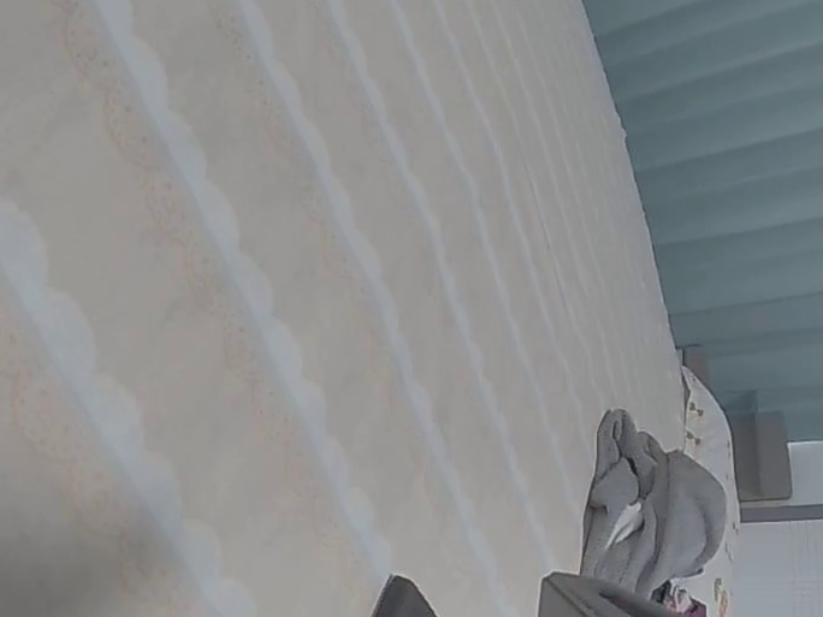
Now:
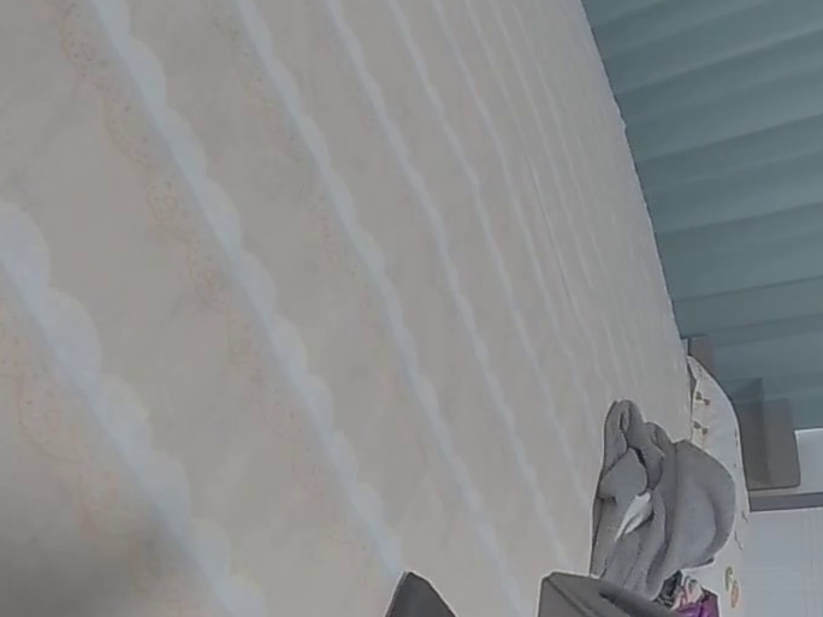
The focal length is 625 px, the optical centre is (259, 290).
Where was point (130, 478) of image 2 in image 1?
[122, 478]
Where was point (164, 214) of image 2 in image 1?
[162, 215]
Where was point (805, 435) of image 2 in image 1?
[797, 448]
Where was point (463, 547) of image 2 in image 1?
[453, 553]
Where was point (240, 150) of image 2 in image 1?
[239, 153]
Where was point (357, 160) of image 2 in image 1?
[357, 165]
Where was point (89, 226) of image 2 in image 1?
[87, 226]
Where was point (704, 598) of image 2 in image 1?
[693, 608]
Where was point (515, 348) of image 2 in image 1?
[510, 355]
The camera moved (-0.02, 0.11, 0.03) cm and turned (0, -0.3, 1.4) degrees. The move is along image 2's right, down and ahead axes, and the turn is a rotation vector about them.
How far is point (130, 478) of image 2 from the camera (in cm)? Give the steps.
In image 1: (122, 478)
Lens distortion: small
With the camera's turn undone = (122, 478) rotated by (0, 0.3, -1.4) degrees = (130, 481)
Disparity in y = 481 - 478 = 3 px, too small to triangulate
Depth by eye ~ 17.9 cm
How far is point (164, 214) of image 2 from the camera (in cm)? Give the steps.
In image 1: (162, 215)
Lens distortion: small
With the camera's turn undone = (162, 215) rotated by (0, 0.3, -1.4) degrees = (164, 217)
Disparity in y = 217 - 214 = 3 px, too small to triangulate
Depth by eye ~ 20.7 cm
